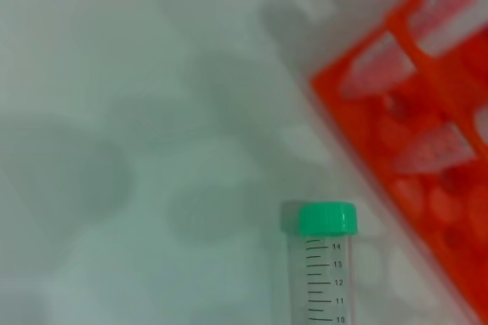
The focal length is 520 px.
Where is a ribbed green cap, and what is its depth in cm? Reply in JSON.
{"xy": [333, 219], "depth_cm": 16.6}
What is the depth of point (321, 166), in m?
0.19
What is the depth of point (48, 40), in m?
0.16
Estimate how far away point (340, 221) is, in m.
0.17
